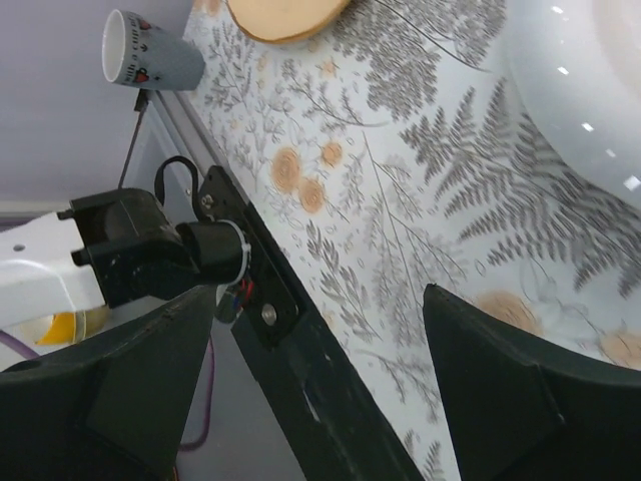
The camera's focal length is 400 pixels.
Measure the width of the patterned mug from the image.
It measures about 6.2 cm.
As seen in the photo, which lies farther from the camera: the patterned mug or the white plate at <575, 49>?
The patterned mug sits farther back.
